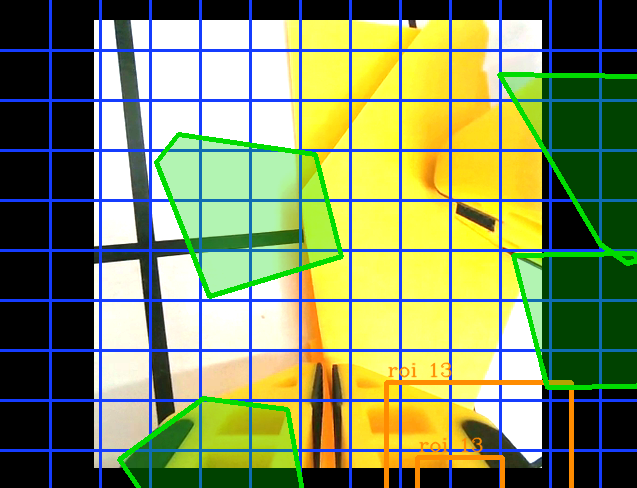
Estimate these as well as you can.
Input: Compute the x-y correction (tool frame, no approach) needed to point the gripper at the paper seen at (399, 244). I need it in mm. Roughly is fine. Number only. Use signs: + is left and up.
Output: [-22, 23]
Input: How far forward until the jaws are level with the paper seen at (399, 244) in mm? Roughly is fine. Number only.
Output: 32
